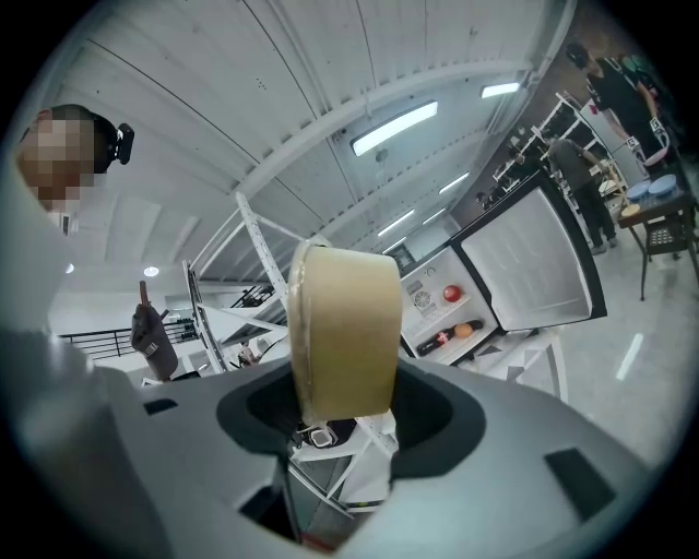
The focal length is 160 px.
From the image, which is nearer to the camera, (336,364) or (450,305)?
(336,364)

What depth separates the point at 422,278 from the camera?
2.711ft

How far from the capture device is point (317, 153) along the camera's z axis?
1.651 metres

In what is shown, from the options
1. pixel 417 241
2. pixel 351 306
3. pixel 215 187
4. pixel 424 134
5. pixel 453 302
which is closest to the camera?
pixel 351 306

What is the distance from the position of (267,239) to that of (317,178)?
1558mm

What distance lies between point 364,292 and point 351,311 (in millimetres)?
11

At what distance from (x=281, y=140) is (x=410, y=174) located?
2680 mm

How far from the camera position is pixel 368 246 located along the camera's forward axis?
562.6 cm

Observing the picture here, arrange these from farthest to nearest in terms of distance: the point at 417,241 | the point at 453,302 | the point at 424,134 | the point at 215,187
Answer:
the point at 417,241, the point at 424,134, the point at 215,187, the point at 453,302

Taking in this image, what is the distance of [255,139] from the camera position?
1113 mm

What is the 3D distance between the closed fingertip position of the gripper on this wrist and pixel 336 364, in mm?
42

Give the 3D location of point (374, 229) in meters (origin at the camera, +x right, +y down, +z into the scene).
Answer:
(0.769, -1.426, 4.963)

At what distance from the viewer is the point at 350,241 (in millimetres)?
4808

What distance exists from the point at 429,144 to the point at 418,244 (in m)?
3.527

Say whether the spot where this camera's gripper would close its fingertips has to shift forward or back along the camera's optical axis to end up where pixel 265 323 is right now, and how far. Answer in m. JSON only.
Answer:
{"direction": "forward", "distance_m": 0.503}

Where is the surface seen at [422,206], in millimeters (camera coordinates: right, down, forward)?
(2267, -2147, 4666)

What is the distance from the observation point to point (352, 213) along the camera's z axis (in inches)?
125.72

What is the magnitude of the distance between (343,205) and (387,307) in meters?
3.222

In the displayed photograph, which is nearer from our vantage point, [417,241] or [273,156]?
[273,156]

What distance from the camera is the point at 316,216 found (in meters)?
2.811

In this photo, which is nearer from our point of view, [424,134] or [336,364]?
[336,364]

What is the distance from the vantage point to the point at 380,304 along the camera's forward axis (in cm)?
7.4

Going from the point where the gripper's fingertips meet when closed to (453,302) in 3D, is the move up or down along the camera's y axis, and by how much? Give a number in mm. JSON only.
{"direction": "down", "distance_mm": 75}

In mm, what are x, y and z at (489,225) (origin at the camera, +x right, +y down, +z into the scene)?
(453, -162, 424)

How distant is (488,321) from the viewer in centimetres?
59.2

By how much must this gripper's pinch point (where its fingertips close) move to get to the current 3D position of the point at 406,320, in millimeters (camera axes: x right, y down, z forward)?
(309, 181, 714)

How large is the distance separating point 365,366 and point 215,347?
1.005m
